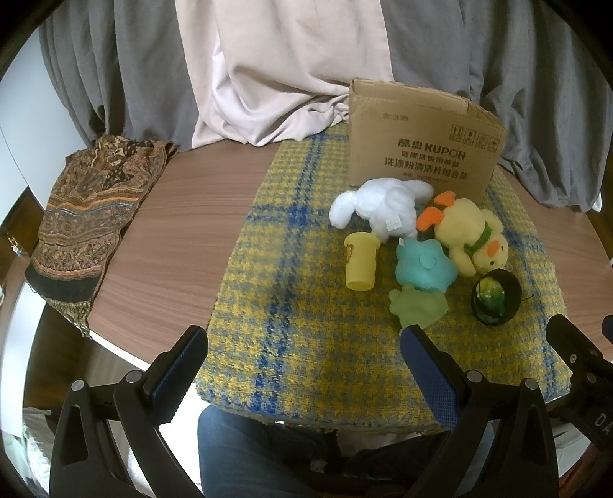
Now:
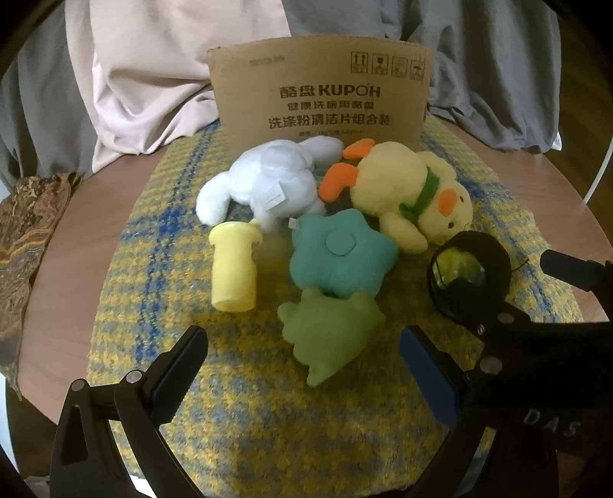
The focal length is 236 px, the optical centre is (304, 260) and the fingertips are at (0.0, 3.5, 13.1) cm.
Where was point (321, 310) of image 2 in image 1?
[419, 297]
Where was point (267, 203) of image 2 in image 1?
[389, 227]
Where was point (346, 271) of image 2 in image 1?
[429, 279]
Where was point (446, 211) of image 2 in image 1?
[491, 254]
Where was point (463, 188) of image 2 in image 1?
[505, 240]
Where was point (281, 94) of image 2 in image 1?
[399, 143]
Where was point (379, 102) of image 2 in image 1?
[462, 163]
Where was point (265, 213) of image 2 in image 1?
[385, 231]
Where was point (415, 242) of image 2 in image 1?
[468, 269]
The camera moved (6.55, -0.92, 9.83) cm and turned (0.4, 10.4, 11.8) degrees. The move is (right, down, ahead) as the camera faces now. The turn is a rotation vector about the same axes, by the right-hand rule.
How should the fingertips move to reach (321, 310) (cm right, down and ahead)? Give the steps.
In image 1: (419, 297)
Lens distortion: too large to triangulate
Estimated depth: about 12.3 cm
Right of the camera = (x - centre x) * depth / focal length = (321 - 304) * 12.3 / 236 = 0.9 cm
Down from the camera = (y - centre y) * depth / focal length = (310 - 260) * 12.3 / 236 = 2.6 cm
Offset = (right, down, depth) - fingertips = (0.9, 2.6, 12.3) - (0.0, 3.5, 13.1) = (0.9, -0.9, -0.8) cm
Between the fingers? maybe
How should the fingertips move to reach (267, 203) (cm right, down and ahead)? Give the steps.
In image 1: (389, 227)
Lens distortion: too large to triangulate
Estimated depth: about 16.3 cm
Right of the camera = (x - centre x) * depth / focal length = (267 - 304) * 16.3 / 236 = -2.6 cm
Down from the camera = (y - centre y) * depth / focal length = (203 - 260) * 16.3 / 236 = -3.9 cm
Offset = (right, down, depth) - fingertips = (-2.6, -3.9, 16.3) - (0.0, 3.5, 13.1) = (-2.6, -7.4, 3.2) cm
Between the fingers? no
